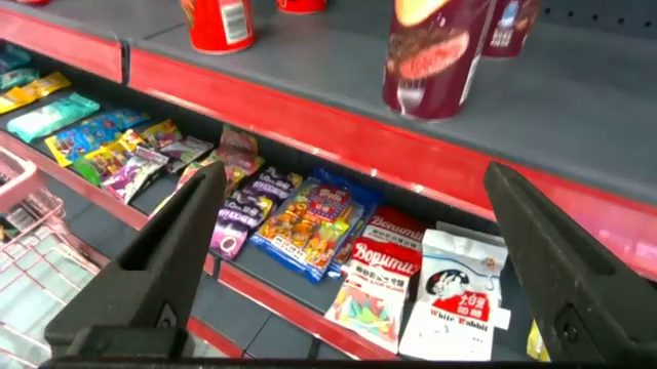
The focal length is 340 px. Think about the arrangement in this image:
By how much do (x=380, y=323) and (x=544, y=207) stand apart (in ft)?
1.656

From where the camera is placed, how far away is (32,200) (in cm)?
54.6

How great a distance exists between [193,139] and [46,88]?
62.9 centimetres

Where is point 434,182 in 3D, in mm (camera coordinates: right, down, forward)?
(76, -2, 242)

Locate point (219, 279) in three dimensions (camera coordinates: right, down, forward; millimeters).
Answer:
(-217, 185, 668)

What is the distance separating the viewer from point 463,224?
692 mm

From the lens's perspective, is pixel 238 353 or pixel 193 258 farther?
pixel 238 353

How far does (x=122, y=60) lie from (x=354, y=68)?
253mm

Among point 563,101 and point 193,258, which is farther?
point 563,101

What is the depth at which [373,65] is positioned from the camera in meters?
0.322

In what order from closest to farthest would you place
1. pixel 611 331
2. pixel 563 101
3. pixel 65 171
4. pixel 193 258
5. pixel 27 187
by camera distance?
pixel 611 331 < pixel 193 258 < pixel 563 101 < pixel 27 187 < pixel 65 171

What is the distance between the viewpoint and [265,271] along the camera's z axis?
640 mm

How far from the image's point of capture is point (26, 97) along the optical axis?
3.549 feet

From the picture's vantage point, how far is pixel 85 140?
88.0cm

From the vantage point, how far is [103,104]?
1.063 m

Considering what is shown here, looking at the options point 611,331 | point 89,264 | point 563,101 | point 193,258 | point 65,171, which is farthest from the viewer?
point 89,264

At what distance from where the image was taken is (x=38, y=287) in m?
1.129

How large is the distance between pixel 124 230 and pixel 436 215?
1.075 metres

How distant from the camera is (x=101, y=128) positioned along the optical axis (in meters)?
0.924

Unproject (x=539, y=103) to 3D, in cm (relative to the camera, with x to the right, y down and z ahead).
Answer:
(17.2, -6.8, 27.3)

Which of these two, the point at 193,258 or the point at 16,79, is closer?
the point at 193,258

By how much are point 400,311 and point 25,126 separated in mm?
1107

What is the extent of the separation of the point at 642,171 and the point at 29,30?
2.181 feet
